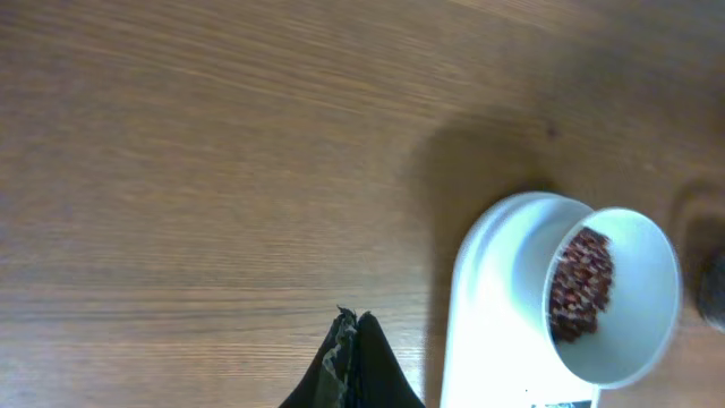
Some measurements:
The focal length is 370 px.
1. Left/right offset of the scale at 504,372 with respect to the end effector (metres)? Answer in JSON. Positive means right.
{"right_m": 0.114}
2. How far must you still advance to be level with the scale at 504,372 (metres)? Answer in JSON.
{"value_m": 0.135}
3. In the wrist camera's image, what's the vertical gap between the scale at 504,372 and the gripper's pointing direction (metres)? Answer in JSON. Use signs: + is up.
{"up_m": -0.178}
